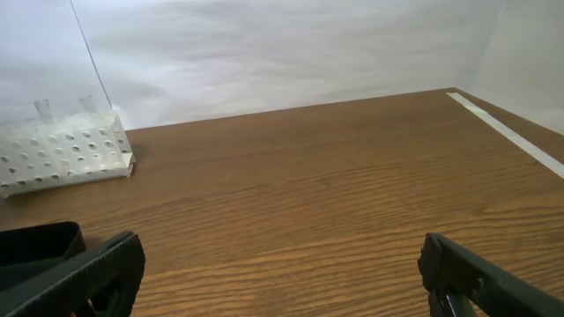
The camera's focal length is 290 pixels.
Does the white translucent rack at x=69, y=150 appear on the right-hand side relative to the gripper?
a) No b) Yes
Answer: a
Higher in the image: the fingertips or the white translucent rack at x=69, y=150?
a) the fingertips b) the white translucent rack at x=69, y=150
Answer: b
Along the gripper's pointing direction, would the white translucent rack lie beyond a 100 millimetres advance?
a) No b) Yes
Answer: b
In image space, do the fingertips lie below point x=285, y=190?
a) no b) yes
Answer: b
